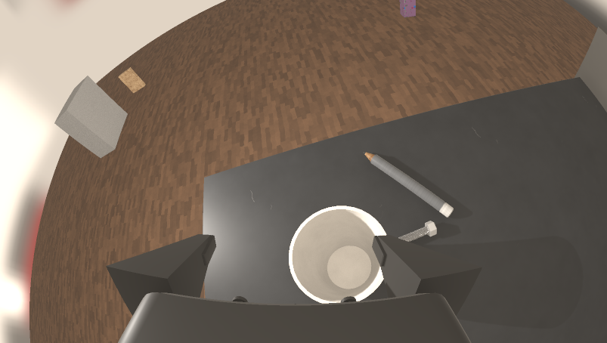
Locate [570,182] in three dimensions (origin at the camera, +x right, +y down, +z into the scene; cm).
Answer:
(40.4, 1.5, 21.4)

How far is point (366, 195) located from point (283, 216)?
11.3 centimetres

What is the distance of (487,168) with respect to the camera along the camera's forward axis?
27.2 centimetres

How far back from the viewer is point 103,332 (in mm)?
1150

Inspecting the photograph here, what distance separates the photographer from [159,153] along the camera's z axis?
181.2 centimetres

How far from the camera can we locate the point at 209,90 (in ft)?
6.639

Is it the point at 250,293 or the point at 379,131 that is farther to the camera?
the point at 379,131

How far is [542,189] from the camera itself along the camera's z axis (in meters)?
0.230

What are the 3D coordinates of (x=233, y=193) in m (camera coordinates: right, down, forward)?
(-0.107, 0.033, 0.364)

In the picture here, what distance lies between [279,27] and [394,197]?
2.533m

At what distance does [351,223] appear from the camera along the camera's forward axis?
0.222 meters

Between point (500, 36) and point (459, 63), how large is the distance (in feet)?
2.497

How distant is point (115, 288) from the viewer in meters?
1.310

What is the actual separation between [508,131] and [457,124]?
0.297 feet

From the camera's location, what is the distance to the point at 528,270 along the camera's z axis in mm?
195

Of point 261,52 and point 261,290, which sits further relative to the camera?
point 261,52
